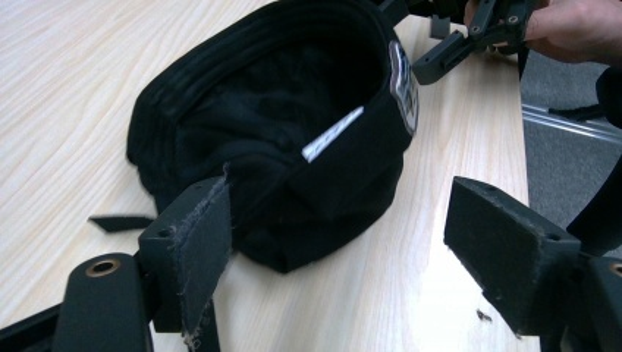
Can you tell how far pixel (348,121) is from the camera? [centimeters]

13.3

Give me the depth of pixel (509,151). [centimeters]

26.2

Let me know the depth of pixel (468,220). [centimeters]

9.1

